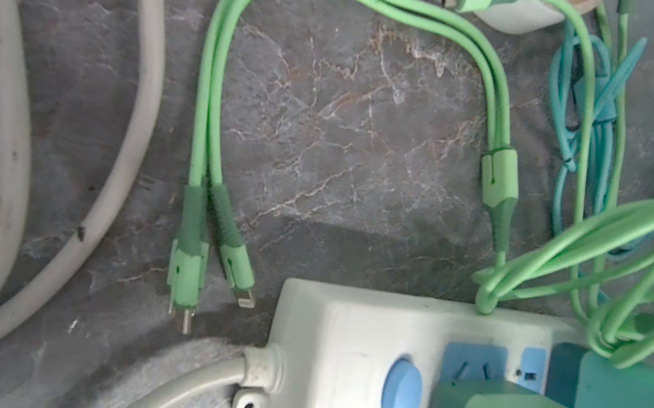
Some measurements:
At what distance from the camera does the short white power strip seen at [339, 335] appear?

11.9cm

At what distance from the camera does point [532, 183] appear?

20.9cm

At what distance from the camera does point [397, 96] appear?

16.3cm

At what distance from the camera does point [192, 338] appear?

12.3cm

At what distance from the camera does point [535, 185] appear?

21.0cm

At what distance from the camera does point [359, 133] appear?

15.4cm

